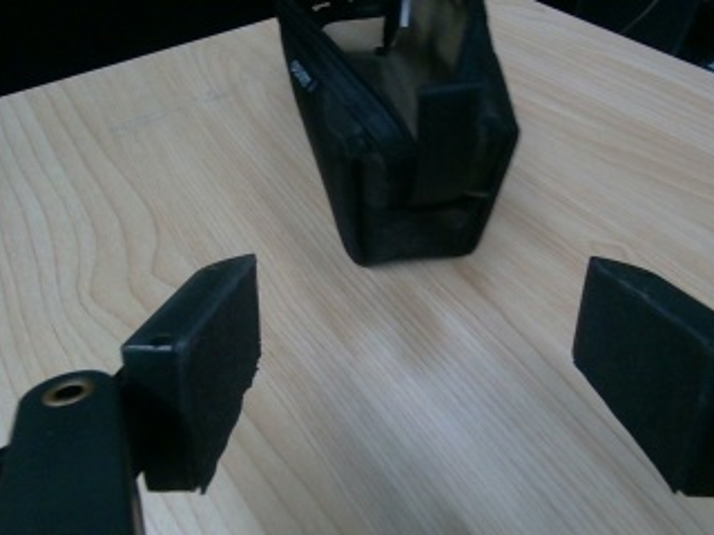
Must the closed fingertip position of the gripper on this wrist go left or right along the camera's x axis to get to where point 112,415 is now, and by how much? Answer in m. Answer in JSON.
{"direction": "left", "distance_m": 0.042}

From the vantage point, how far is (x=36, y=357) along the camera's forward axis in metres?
0.18

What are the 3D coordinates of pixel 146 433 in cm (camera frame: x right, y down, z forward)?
(-3.0, 2.3, 6.9)

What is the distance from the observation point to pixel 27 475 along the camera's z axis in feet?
0.17

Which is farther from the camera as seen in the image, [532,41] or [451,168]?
[532,41]

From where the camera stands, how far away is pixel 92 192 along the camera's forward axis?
0.24 metres

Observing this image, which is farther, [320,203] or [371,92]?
[320,203]

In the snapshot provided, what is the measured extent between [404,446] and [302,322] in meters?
0.06

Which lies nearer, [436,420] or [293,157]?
[436,420]

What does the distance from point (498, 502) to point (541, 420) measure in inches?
1.25

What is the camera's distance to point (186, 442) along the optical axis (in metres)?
0.07

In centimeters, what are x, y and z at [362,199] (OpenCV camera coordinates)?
(0.2, -2.5, 17.6)

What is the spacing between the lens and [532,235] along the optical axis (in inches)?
8.51

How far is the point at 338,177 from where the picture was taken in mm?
175

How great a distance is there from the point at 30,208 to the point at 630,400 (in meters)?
0.26

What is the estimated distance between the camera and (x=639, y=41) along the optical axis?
1184 millimetres

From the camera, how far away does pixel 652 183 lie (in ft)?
0.78

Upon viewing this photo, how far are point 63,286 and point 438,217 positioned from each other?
15.6cm

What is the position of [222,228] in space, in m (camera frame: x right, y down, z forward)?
(-0.061, -0.018, 0.223)

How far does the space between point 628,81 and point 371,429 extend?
0.927 ft

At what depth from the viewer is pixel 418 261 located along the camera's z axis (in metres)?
0.21

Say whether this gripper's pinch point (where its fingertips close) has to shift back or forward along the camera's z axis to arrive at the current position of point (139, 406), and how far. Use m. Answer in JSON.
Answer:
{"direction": "back", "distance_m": 0.044}

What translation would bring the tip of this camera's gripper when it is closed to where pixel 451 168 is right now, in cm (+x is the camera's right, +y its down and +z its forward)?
(2.0, -4.0, 4.9)

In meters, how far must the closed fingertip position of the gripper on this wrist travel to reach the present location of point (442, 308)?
0.08

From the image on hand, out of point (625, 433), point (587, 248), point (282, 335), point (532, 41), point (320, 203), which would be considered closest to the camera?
point (625, 433)

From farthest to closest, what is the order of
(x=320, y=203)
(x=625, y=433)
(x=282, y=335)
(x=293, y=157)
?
(x=293, y=157) > (x=320, y=203) > (x=282, y=335) > (x=625, y=433)

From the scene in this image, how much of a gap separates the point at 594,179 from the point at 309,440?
7.41 inches
